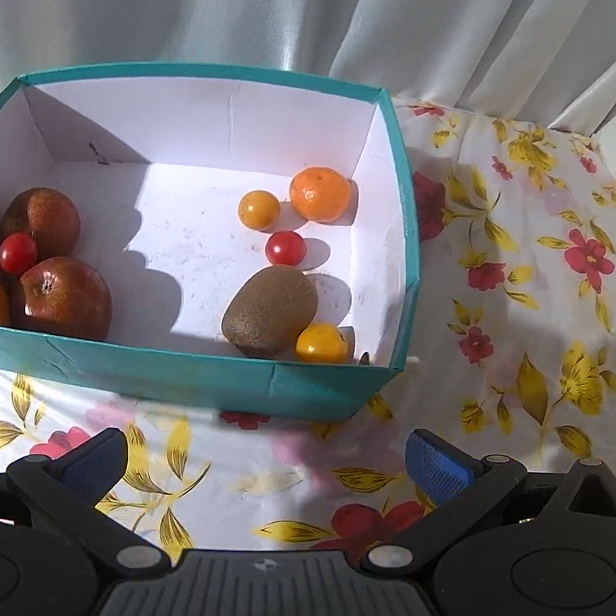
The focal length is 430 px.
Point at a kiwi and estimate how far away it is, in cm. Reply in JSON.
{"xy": [273, 307], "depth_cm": 26.7}
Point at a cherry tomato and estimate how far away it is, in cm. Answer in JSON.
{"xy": [19, 247], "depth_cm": 24.1}
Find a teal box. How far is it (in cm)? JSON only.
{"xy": [155, 152], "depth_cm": 33.8}
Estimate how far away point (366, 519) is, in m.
0.251
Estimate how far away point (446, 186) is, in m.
0.356
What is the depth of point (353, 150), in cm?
31.0
